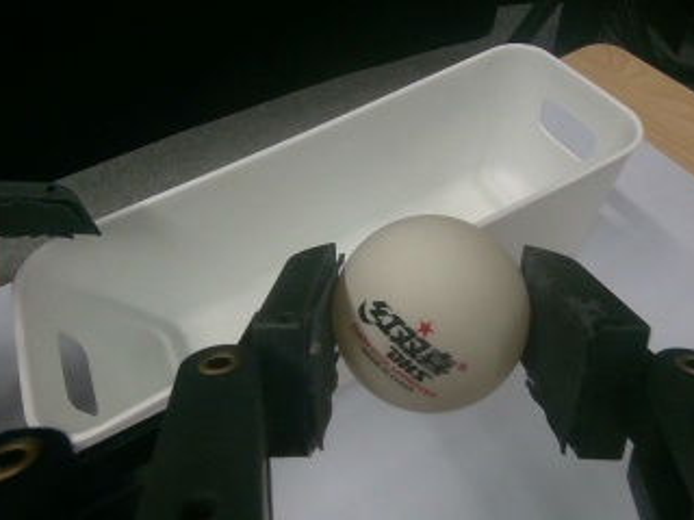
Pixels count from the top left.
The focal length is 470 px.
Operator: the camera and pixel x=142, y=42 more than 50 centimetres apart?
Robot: Yes
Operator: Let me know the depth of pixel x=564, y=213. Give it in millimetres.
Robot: The camera is 218 millimetres from pixel x=564, y=213.
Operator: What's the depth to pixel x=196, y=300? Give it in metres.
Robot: Approximately 0.281 metres.
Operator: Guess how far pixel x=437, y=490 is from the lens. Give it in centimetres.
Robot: 22.1 centimetres from the camera.
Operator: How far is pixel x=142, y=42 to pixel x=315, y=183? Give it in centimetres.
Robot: Looks like 104.0 centimetres.
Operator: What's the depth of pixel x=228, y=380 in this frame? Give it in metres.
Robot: The depth is 0.068 metres.
